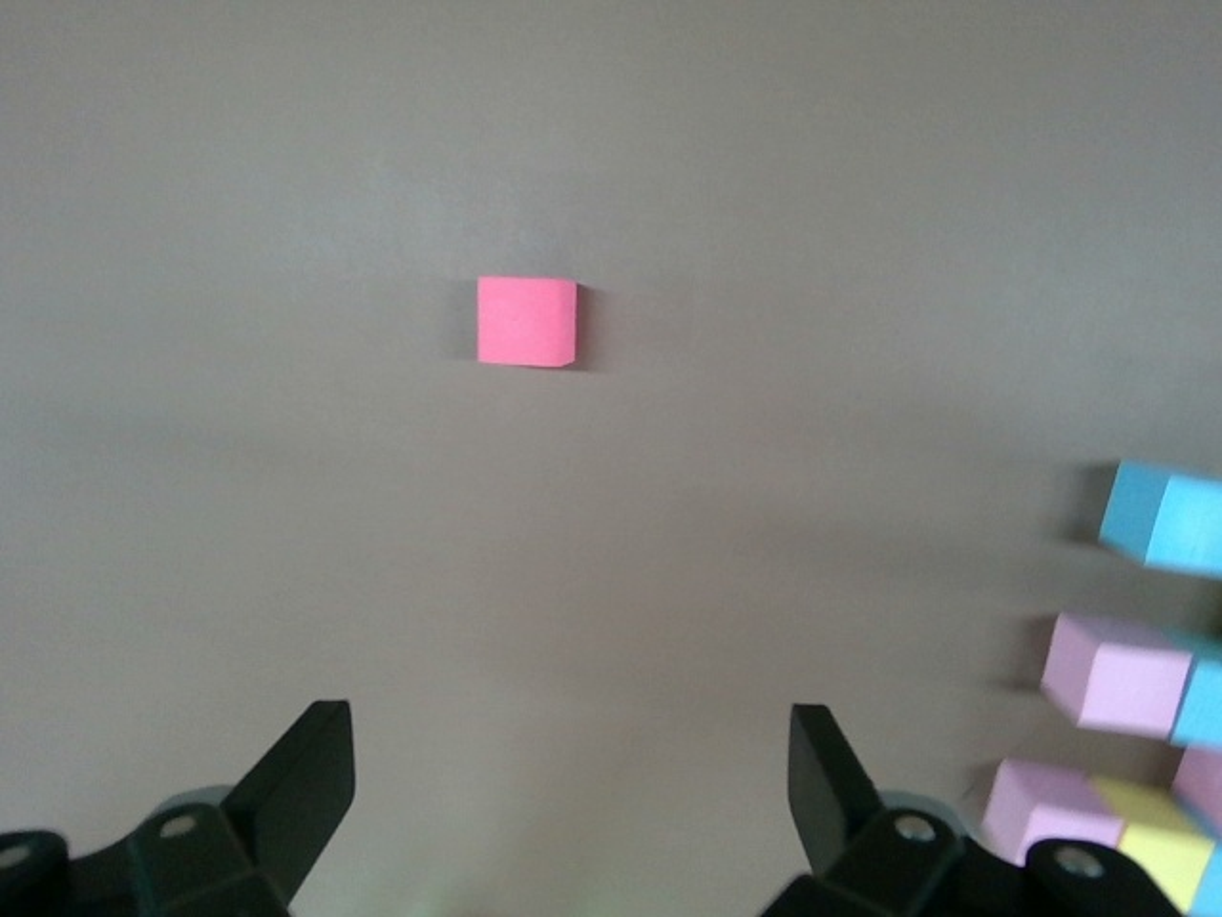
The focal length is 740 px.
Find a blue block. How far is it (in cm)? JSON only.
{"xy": [1165, 511], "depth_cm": 49.0}
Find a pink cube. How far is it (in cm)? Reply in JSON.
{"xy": [527, 314], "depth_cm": 51.5}
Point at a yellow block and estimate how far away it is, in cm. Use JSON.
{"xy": [1159, 839], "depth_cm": 53.6}
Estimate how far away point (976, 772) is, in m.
0.605
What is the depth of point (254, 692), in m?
0.670
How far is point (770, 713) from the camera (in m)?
0.615
